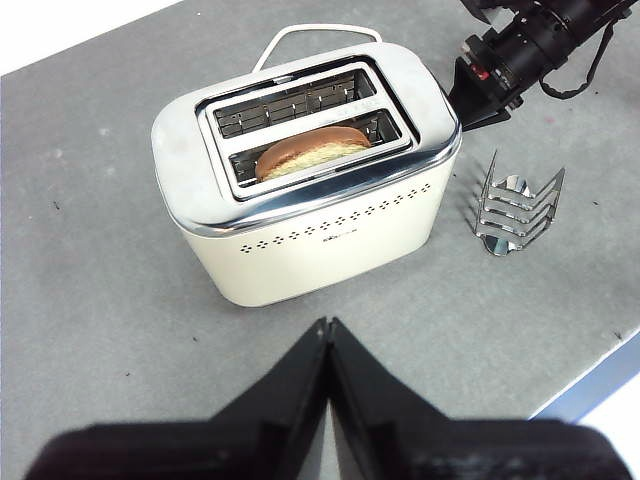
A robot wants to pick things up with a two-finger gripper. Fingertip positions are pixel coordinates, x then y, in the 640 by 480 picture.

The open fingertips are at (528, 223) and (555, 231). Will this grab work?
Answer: Yes

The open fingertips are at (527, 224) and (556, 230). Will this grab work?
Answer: Yes

